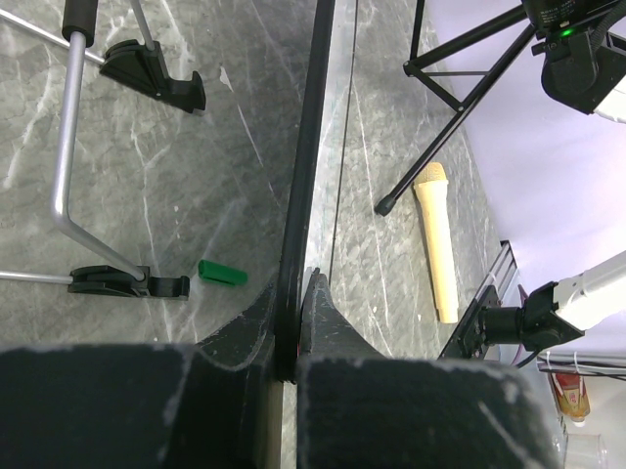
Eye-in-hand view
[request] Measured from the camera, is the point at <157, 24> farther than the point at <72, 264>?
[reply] Yes.
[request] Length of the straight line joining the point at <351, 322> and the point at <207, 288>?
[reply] ~18.1 cm.
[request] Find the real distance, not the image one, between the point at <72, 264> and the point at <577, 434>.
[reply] ~116.2 cm.
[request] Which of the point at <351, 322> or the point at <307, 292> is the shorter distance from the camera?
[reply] The point at <307, 292>.
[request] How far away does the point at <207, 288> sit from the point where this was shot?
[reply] ~29.6 cm.
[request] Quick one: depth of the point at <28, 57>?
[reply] ~23.2 cm.
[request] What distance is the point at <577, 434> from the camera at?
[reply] ~93.2 cm.
